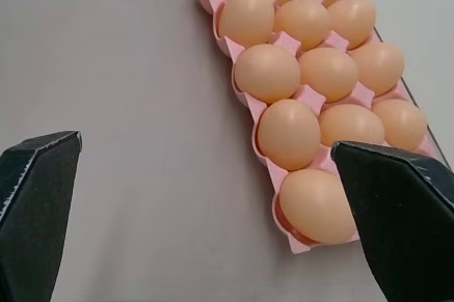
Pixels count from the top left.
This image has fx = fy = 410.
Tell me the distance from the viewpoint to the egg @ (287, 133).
24.4 centimetres
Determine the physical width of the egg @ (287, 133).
3.9 centimetres
